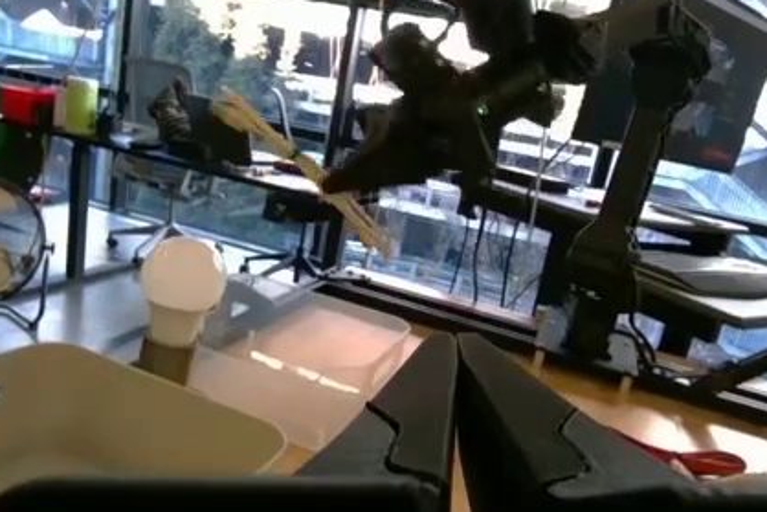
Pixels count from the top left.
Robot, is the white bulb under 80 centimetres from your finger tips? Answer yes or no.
Yes.
